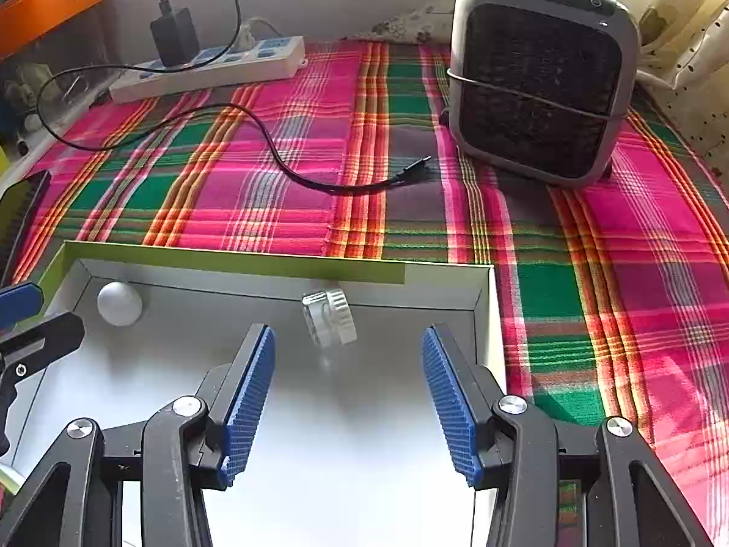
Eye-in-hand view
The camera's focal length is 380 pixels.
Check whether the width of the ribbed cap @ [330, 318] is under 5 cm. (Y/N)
Y

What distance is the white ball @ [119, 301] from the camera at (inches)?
Approximately 7 in.

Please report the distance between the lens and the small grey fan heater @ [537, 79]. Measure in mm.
The small grey fan heater @ [537, 79] sits about 182 mm away.

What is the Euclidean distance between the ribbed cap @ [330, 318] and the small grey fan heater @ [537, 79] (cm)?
Close to 17 cm.

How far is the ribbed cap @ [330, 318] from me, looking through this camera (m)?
It's 0.15 m away.

